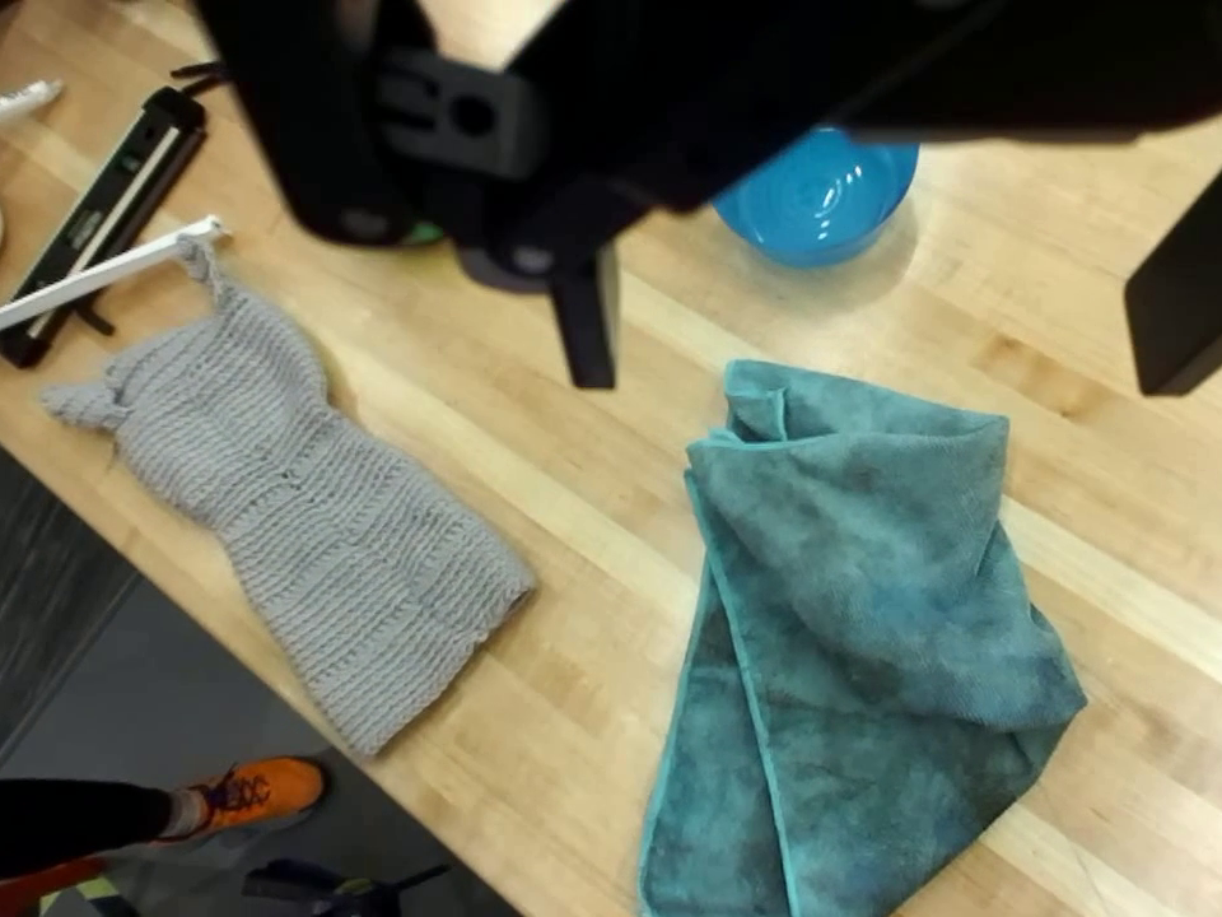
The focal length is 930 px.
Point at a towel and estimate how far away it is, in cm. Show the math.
Position in the image: (870, 637)
Opposite edges: (688, 637), (1079, 684)
Size in the image = √((1079 − 688)² + (684 − 637)²) = 394 px
True size ≈ 15.7 cm
Depth = focal length × true size ÷ size in the image = 930 × 15.7 ÷ 394 = 37.1 cm
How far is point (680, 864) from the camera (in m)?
0.394
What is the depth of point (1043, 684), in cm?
35.8
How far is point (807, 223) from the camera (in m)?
0.425
